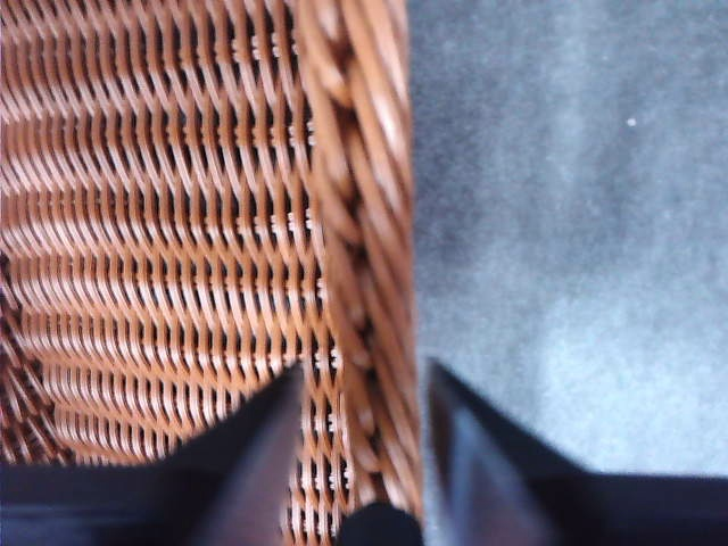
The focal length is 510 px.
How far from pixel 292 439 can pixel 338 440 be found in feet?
0.207

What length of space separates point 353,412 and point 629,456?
0.291ft

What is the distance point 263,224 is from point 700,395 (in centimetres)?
12.9

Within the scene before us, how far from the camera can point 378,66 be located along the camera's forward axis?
0.296 ft

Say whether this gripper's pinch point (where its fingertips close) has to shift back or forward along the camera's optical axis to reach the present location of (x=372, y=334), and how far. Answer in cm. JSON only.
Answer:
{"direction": "back", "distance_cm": 3.1}

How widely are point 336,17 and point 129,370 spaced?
0.150 meters

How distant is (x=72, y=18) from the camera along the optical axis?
146 millimetres

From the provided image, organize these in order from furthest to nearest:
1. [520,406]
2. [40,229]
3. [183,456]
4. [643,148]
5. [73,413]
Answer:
[73,413] → [40,229] → [520,406] → [643,148] → [183,456]

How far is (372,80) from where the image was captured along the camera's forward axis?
9.1 cm

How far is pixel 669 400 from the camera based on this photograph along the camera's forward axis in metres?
0.142

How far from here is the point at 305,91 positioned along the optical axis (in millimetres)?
132

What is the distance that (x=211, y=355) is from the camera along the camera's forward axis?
0.172 metres

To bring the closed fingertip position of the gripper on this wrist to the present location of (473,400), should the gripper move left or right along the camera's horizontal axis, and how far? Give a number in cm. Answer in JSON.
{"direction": "right", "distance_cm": 2.1}

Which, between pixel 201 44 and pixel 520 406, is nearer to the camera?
pixel 201 44

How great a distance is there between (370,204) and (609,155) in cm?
6.7

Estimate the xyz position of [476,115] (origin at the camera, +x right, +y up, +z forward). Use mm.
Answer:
(26, 40, 132)

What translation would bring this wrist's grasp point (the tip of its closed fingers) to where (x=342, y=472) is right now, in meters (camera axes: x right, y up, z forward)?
(-0.010, -0.042, 0.040)

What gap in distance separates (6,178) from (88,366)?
0.072 metres

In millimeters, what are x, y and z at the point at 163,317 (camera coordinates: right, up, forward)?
(-71, -16, 173)

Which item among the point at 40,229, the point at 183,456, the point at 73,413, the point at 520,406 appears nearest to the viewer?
the point at 183,456

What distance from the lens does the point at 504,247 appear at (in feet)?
0.462

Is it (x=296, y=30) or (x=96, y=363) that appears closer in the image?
(x=296, y=30)

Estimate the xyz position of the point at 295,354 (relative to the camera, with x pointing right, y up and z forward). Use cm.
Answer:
(-2.4, -2.6, 16.1)

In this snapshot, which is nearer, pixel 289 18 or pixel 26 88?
pixel 289 18

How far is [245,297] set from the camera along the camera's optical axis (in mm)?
160

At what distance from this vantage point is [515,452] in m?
0.086

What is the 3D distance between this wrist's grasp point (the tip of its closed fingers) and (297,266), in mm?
39
